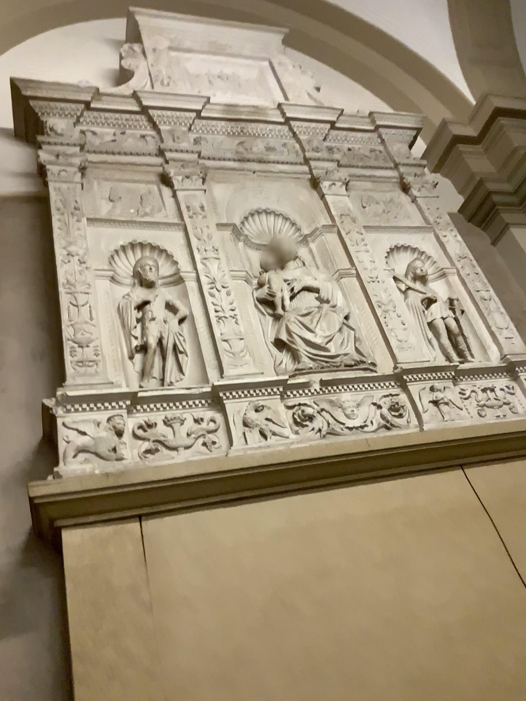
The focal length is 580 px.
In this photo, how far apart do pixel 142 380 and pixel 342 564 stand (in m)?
0.95

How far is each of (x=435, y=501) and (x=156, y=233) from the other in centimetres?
162

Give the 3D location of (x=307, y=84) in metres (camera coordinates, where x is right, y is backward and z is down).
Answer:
(0.27, -3.61, -1.63)

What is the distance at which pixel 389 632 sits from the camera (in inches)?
69.6

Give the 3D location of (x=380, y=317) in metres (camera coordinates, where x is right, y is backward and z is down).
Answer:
(0.53, -2.64, -0.14)

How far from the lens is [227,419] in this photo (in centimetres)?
210

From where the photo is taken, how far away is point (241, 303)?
2486 mm

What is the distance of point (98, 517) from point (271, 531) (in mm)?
535

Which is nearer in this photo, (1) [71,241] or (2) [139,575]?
(2) [139,575]

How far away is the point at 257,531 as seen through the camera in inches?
72.8

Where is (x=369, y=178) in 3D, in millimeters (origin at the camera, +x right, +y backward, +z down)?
(602, -3320, -971)

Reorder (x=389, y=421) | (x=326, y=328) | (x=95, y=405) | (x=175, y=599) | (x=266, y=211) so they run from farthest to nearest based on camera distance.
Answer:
(x=266, y=211), (x=326, y=328), (x=389, y=421), (x=95, y=405), (x=175, y=599)

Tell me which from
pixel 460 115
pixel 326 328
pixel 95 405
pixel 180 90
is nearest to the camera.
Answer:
pixel 95 405

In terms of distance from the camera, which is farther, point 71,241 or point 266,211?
point 266,211

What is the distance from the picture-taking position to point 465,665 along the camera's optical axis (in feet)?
5.81

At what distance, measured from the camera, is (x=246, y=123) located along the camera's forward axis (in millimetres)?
3238

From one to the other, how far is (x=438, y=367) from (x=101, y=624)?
1690 mm

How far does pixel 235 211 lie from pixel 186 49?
1.42 m

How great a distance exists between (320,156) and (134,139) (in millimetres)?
1020

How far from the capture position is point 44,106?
285cm

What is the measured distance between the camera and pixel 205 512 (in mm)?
1845

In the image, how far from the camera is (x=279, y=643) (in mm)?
1668

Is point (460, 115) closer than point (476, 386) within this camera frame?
No
